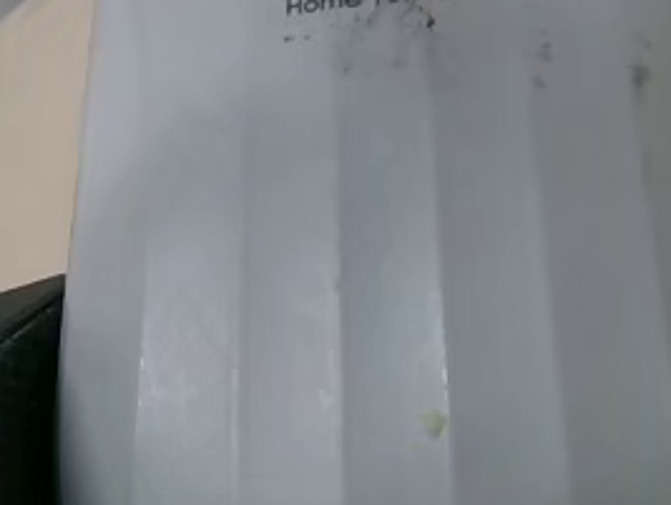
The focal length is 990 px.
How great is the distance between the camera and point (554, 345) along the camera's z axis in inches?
2.73

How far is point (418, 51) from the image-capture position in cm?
8.0

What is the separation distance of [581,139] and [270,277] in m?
0.03

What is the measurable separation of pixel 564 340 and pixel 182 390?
0.03 m

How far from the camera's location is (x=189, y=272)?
76 millimetres

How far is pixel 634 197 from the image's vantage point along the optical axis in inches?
2.93

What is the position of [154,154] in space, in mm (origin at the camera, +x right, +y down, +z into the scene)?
(-15, -8, 83)

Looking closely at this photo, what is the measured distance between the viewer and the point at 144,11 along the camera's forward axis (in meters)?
0.09

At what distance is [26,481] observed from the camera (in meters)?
0.08

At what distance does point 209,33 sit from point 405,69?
18 mm

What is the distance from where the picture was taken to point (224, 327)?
0.07 metres

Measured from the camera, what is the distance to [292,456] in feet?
0.23

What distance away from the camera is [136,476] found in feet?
0.23

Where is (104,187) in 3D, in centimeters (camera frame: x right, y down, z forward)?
(-2.0, -0.6, 8.4)

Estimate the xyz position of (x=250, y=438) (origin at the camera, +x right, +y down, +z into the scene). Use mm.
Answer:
(-6, 13, 70)
